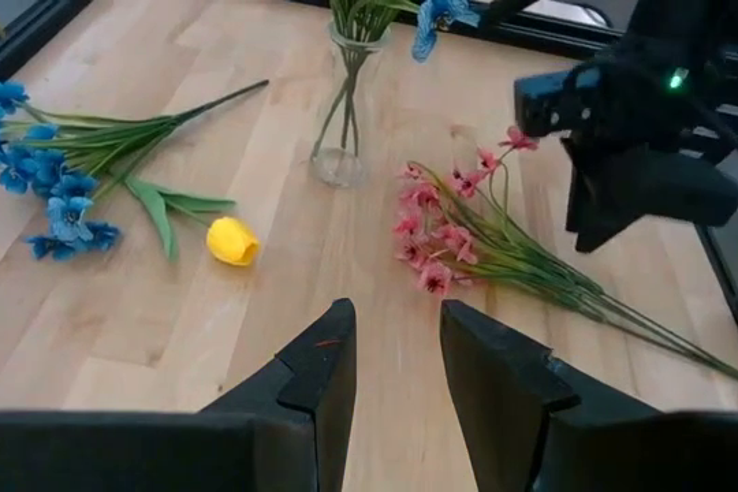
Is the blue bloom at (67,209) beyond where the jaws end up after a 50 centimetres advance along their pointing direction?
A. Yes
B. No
B
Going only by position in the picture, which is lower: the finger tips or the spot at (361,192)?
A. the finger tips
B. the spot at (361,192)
A
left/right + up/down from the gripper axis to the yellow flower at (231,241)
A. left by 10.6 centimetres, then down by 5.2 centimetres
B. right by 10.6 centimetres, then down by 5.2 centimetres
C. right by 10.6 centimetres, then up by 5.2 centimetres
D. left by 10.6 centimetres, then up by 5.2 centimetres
A
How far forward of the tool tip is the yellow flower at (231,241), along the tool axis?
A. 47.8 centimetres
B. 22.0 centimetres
B
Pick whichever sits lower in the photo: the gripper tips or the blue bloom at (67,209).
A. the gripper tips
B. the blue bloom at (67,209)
A
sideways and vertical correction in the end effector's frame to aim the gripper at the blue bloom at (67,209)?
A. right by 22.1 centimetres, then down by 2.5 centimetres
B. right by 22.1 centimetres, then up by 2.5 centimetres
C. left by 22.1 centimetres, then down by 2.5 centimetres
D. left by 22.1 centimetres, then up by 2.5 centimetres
C
